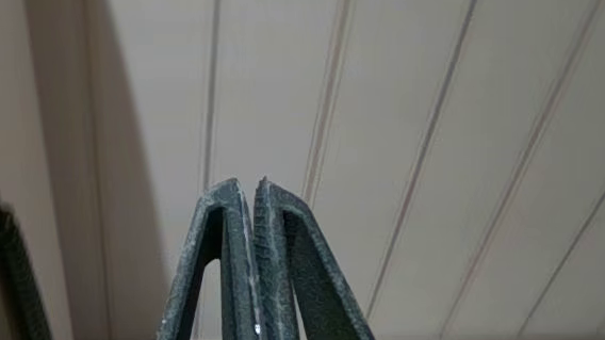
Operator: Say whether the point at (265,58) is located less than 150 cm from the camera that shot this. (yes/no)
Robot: yes
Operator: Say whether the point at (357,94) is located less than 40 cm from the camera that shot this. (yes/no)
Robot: no
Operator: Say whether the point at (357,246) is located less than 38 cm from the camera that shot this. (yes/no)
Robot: no
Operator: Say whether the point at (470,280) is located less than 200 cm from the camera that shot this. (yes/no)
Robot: yes
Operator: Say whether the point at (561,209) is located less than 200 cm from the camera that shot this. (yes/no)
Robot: yes
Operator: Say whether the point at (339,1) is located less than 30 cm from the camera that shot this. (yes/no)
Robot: no
